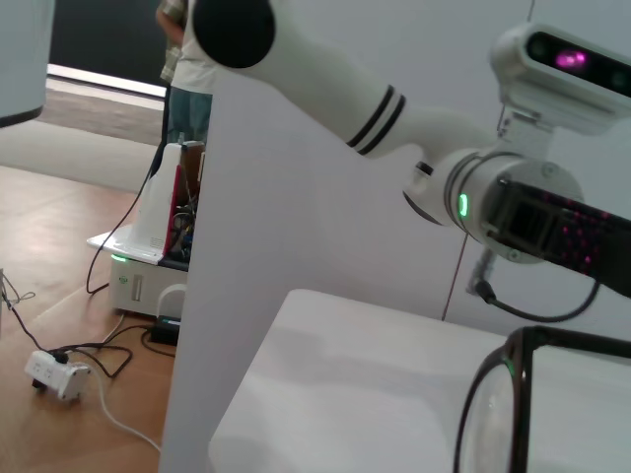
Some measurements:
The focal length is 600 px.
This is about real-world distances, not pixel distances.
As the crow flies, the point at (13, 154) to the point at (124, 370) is 234 centimetres.
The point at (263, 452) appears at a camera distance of 45 centimetres.
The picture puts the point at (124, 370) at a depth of 177 centimetres.
